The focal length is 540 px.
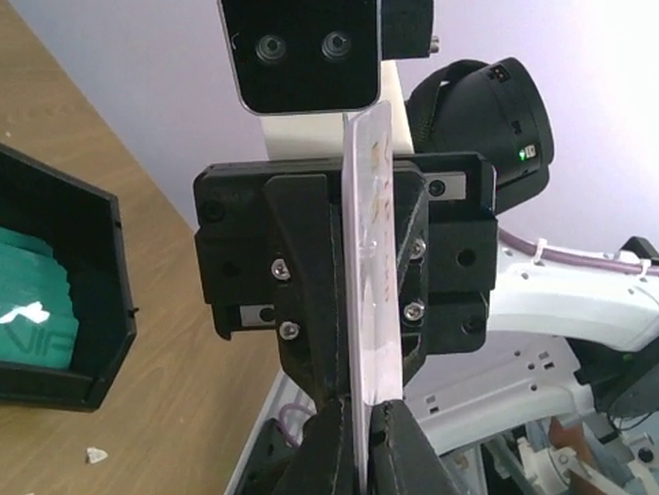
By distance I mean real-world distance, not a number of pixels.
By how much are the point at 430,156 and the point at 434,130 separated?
0.221 ft

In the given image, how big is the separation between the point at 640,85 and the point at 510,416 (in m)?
0.426

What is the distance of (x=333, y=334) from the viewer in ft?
0.398

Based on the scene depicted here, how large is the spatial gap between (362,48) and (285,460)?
0.545m

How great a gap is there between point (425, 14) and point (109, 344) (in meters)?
0.361

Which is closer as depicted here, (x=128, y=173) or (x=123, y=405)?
(x=123, y=405)

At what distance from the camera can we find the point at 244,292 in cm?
19.2

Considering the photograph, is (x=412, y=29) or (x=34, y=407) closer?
(x=412, y=29)

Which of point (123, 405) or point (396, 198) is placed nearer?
point (396, 198)

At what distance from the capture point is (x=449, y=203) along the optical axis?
7.27 inches

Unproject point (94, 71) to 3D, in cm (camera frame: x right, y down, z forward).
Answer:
(-30.4, -22.9, 71.0)

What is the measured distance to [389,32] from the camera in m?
0.151

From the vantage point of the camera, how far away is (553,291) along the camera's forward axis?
33.5cm

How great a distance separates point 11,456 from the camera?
0.376 metres

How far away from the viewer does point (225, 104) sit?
0.698m

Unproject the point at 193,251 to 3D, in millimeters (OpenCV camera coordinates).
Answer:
(-172, 5, 692)

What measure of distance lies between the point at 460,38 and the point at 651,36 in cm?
21.5

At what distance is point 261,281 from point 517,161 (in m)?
0.135

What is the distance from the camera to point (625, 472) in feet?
4.345

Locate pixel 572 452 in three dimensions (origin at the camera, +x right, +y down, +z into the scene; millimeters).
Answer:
(636, 536, 1360)

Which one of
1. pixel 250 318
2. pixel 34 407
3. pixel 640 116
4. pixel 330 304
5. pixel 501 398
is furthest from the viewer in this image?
pixel 640 116

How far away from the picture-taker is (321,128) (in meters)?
0.187

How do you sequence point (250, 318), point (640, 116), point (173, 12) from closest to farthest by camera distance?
point (250, 318) < point (640, 116) < point (173, 12)
